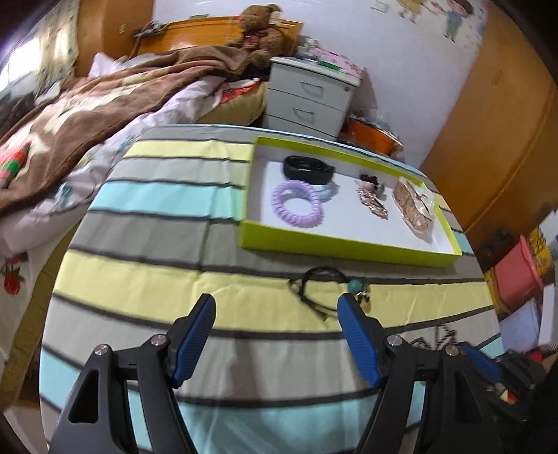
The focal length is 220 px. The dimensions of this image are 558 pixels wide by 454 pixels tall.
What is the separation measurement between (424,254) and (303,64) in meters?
0.928

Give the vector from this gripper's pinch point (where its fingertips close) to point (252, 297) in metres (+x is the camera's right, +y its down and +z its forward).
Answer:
(-0.018, 0.009, 0.029)

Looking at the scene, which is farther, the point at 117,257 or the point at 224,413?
the point at 117,257

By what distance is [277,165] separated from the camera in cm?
26.6

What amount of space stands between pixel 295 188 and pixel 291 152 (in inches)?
2.71

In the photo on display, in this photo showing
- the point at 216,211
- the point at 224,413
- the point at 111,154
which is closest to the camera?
the point at 224,413

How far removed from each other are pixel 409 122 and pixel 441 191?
1.811 feet

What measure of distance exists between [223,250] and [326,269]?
93 mm

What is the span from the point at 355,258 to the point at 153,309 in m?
0.183

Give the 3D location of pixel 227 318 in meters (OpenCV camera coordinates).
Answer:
(-0.035, 0.057, 0.146)

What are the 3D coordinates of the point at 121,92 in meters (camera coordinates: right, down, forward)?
(-0.673, -0.648, 0.578)

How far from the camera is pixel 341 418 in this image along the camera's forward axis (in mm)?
112

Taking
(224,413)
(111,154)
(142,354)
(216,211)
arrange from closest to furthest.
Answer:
(142,354) < (224,413) < (216,211) < (111,154)

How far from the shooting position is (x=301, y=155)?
10.55 inches

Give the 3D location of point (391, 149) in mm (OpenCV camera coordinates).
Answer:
(675, -529, 1042)

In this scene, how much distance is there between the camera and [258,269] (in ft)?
0.575

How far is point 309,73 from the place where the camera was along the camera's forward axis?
28.07 inches

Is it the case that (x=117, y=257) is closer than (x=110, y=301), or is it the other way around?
(x=110, y=301)

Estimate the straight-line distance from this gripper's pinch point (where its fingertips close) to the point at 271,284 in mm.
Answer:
39

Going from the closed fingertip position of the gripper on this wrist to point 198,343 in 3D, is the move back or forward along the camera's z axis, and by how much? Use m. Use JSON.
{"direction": "back", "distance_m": 0.048}

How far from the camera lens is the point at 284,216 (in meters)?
0.209

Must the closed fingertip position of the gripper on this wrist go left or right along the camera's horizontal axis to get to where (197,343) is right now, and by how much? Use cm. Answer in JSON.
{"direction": "left", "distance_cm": 3.4}

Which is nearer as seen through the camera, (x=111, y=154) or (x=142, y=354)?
(x=142, y=354)

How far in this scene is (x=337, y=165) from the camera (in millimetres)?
278

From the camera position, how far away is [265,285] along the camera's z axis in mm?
168

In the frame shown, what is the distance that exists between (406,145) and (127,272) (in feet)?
5.153

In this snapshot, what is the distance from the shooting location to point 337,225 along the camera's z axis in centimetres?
22.1
